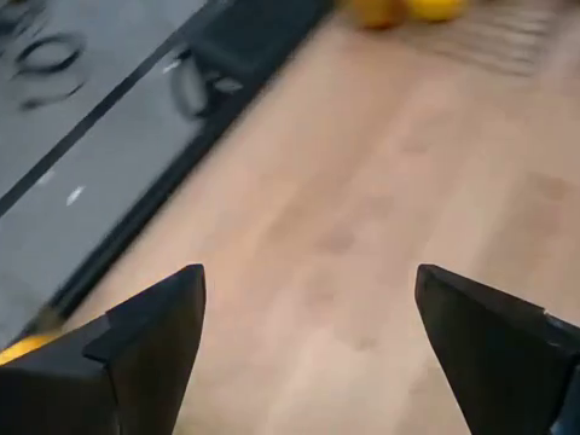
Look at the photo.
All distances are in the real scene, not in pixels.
what is distance between the spot at (387,308) and the spot at (104,127)

Approx. 65 inches.

farther from camera: the spot at (285,114) than the spot at (104,127)?

No.

how far the spot at (83,81) from the spot at (185,214)

Approx. 68 inches.

